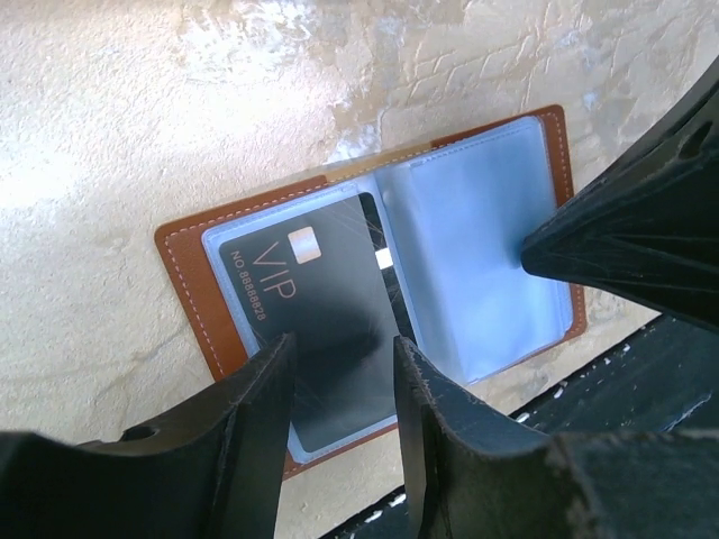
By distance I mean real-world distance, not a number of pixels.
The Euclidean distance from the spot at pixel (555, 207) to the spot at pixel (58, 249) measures 0.178 meters.
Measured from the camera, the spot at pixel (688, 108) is 0.112 meters away.
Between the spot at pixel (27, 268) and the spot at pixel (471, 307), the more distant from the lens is the spot at pixel (471, 307).
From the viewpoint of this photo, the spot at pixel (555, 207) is 0.180 meters away.
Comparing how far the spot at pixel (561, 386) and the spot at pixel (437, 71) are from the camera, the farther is the spot at pixel (561, 386).
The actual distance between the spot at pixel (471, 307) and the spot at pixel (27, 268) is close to 0.148 meters.
